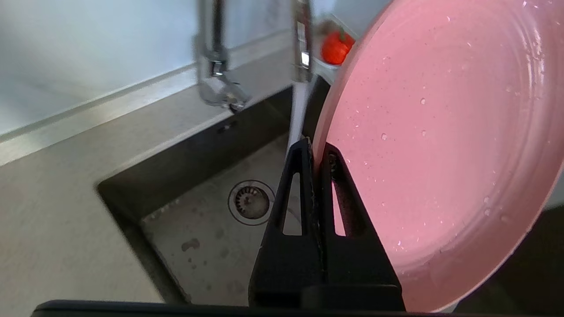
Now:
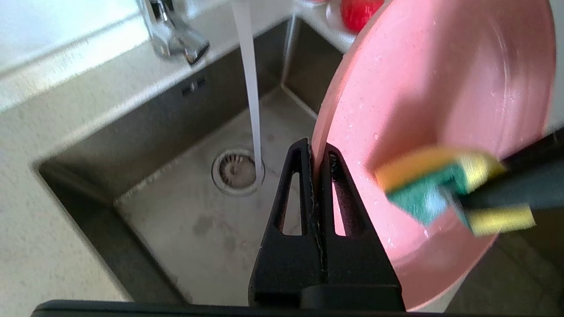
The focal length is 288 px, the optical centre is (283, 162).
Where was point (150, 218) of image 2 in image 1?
[170, 238]
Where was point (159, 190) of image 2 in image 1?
[180, 214]
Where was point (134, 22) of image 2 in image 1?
[188, 72]
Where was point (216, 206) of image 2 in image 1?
[230, 232]
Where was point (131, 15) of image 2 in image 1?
[187, 66]
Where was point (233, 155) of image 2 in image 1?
[248, 187]
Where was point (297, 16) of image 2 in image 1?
[318, 74]
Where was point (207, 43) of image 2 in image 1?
[250, 97]
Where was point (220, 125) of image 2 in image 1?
[239, 160]
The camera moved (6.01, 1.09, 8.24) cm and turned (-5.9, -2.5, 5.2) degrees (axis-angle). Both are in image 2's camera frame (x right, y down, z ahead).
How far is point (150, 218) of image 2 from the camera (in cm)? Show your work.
Same point in image 1: (170, 238)
Lens distortion: small
Without the rotation = (170, 238) rotated by (5.9, 2.5, -5.2) degrees = (192, 215)
Parallax in x = 192 - 150 = 42 px
Pixels from centre = 192 - 283 = -91 px
Depth = (focal length * move right - pixels from centre * move ahead) / parallax = (288 * 6.01 - (-91) * 8.24) / 42 = (1730.88 - (-749.84)) / 42 = 2480.72 / 42 = 59.1 cm
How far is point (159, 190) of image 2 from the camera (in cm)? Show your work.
Same point in image 1: (180, 214)
Lens distortion: small
Without the rotation = (180, 214) rotated by (5.9, 2.5, -5.2) degrees = (199, 192)
Parallax in x = 199 - 159 = 40 px
Pixels from centre = 199 - 283 = -84 px
Depth = (focal length * move right - pixels from centre * move ahead) / parallax = (288 * 6.01 - (-84) * 8.24) / 40 = (1730.88 - (-692.16)) / 40 = 2423.04 / 40 = 60.6 cm
